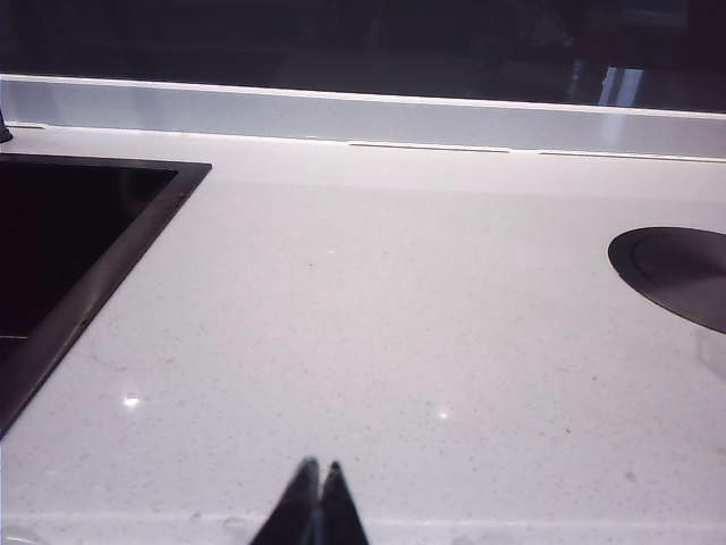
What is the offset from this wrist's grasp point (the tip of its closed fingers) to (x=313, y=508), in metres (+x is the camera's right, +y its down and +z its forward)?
(-0.013, 0.050, 0.100)

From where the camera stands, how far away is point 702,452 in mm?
231

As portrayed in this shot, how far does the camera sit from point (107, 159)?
19.98 inches

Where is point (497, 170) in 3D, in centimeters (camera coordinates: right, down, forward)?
(13.5, -11.2, 55.9)

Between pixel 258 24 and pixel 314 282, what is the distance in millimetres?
389

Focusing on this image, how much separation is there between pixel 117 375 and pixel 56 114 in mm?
493

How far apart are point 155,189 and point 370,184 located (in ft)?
0.639

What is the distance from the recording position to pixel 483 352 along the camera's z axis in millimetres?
283

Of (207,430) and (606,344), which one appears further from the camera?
(606,344)

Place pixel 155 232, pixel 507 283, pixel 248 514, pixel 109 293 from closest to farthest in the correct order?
pixel 248 514 < pixel 109 293 < pixel 507 283 < pixel 155 232

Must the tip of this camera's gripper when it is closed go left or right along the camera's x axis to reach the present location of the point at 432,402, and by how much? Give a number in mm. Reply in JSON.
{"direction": "right", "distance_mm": 38}

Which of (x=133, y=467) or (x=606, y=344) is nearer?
(x=133, y=467)

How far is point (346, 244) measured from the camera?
38.8 centimetres

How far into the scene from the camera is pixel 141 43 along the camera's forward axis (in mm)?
590

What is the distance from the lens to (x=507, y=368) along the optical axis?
273 mm

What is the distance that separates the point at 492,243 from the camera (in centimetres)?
40.2

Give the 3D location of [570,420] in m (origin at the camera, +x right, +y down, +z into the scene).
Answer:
(0.093, 0.069, 0.243)

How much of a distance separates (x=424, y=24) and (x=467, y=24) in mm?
49

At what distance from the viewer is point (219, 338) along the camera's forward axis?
0.280 meters

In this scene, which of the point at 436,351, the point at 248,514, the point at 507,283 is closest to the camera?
the point at 248,514

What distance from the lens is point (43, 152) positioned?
53.1cm

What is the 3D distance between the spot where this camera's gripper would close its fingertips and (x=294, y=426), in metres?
0.141

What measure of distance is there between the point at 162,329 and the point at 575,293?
0.259 m

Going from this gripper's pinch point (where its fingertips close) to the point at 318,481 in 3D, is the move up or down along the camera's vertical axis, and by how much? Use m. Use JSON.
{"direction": "down", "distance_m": 0.045}

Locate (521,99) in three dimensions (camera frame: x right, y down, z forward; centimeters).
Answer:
(18.1, -21.3, 63.1)

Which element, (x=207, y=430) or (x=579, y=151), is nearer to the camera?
(x=207, y=430)

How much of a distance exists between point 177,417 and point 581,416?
0.187 m
